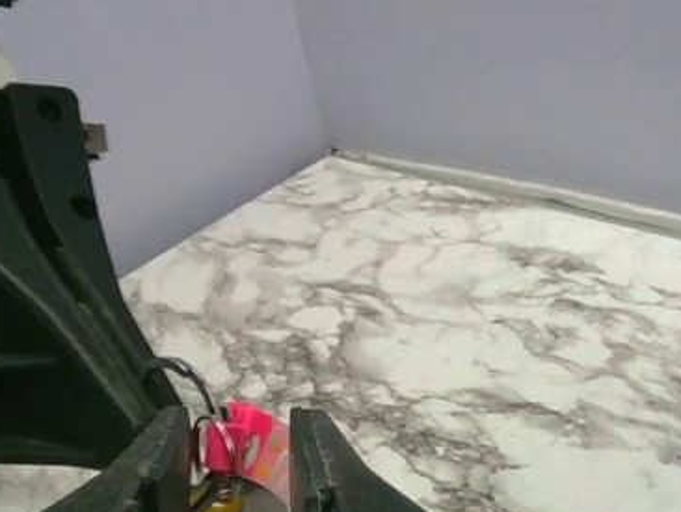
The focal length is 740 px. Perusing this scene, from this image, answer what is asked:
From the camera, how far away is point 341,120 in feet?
3.249

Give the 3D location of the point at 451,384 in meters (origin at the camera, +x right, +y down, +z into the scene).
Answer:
(0.082, 0.097, 0.554)

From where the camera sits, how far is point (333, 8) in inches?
35.28

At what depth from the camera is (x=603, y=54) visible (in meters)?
0.674

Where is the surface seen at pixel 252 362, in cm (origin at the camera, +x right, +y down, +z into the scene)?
(-7.8, 9.2, 62.8)

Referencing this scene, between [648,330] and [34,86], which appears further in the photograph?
[648,330]

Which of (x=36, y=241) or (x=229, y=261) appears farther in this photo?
(x=229, y=261)

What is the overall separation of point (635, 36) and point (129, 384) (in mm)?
606

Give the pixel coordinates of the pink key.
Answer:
[253, 440]

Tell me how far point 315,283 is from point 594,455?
1.061ft

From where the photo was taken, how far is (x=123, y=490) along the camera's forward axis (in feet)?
0.306

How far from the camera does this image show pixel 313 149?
1.022 m

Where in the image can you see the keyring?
[181, 377]

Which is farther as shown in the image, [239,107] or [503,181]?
[239,107]

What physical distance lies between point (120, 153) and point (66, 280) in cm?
68.7

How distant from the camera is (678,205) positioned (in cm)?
69.1

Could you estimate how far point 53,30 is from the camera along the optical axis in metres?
0.747

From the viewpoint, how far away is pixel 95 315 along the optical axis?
0.170m

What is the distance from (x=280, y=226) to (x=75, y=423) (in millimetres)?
679
